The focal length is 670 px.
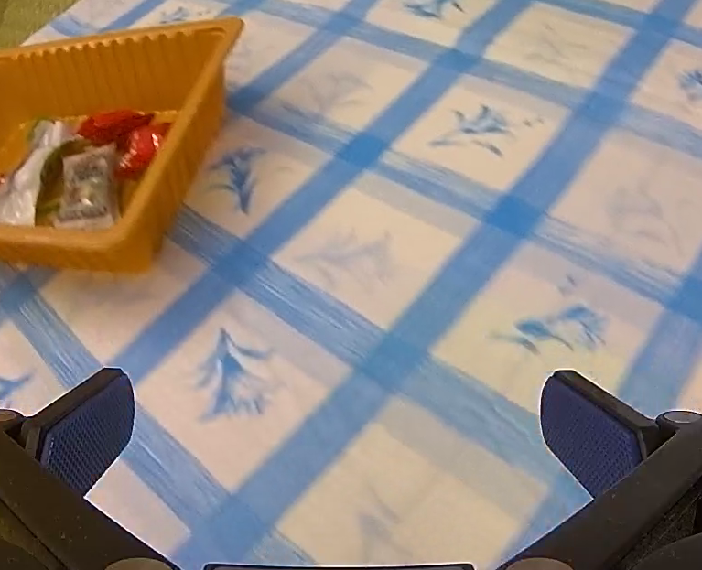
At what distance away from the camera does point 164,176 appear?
37.5cm

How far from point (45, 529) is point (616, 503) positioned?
6.3cm

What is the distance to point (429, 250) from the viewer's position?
38.2 cm

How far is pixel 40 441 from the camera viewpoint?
0.091 m

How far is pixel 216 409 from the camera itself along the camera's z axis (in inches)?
13.68

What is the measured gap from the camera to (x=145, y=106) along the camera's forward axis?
52.2 centimetres

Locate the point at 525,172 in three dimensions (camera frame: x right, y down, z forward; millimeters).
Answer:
(106, -67, 404)

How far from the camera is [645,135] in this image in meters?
0.397

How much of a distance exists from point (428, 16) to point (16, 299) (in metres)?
0.382

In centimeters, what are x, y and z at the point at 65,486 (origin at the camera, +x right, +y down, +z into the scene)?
(-3.4, 2.5, 7.5)

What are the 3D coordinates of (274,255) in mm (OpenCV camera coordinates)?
(-46, -17, 406)

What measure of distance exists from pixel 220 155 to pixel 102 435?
1.263 ft

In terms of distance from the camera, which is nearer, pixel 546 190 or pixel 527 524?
pixel 527 524

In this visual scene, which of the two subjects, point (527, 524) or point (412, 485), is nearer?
point (527, 524)

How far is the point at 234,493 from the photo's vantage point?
31.7 centimetres

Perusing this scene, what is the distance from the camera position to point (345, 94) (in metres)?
0.486

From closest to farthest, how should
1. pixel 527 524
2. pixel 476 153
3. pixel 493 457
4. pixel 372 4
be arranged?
pixel 527 524
pixel 493 457
pixel 476 153
pixel 372 4

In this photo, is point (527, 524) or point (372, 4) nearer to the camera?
point (527, 524)

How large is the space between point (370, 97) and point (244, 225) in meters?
0.137

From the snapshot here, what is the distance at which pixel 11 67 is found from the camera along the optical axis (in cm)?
53.0

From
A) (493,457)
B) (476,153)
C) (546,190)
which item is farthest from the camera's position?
(476,153)

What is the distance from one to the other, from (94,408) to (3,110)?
21.35 inches

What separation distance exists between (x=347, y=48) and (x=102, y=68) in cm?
20.0
